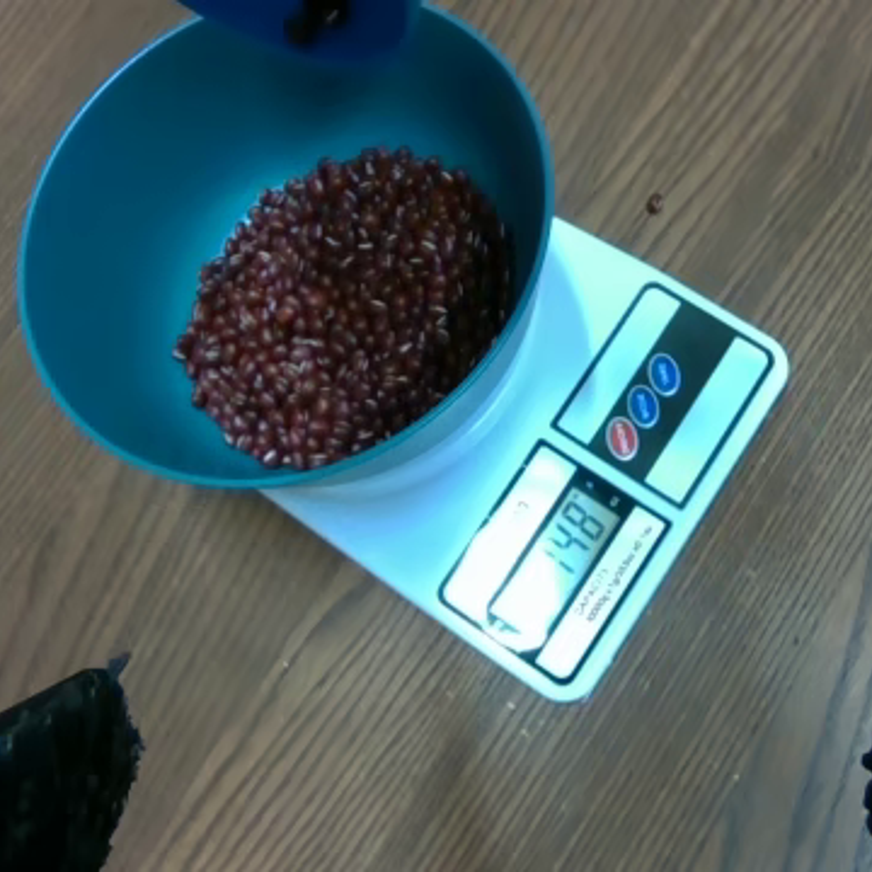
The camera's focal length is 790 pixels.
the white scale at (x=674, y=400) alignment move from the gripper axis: Right by 0.056 metres / down by 0.041 metres.
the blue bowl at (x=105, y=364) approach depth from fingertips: 0.167 metres.
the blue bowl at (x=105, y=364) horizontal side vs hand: Left.
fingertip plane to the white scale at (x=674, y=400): 0.191 metres.
